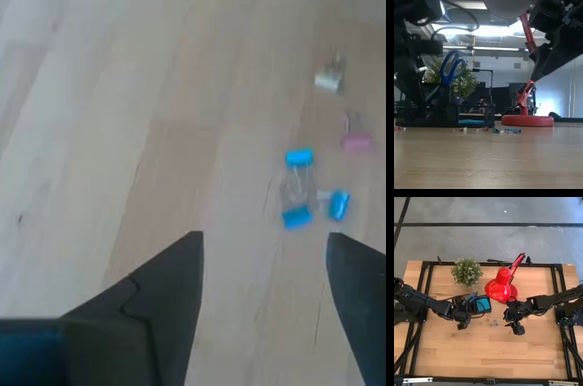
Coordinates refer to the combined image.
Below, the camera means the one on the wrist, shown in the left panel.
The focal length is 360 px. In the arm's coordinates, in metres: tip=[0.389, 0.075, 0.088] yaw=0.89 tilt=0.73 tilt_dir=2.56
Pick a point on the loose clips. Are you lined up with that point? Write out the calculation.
Loose clips: at (296, 219)
Where the gripper would land, going straight down: (264, 295)
Error right in the image ~ 0.019 m
Error up in the image ~ 0.041 m
Image right, in the arm's axes = (cos(yaw), sin(yaw)) = (cos(0.89), sin(0.89)) = (0.629, 0.777)
Image up, in the arm's axes = (-sin(yaw), cos(yaw)) = (-0.777, 0.629)
Move = error right * image right + error up * image up = 0.019 * (0.629, 0.777) + 0.041 * (-0.777, 0.629) = (-0.020, 0.041) m
New position = tip + move = (0.389, 0.075) + (-0.020, 0.041) = (0.369, 0.116) m
Length of the move = sqrt((-0.020)**2 + 0.041**2) = 0.046 m
Lined up (within 0.02 m)? 0.046 >= 0.02, so no
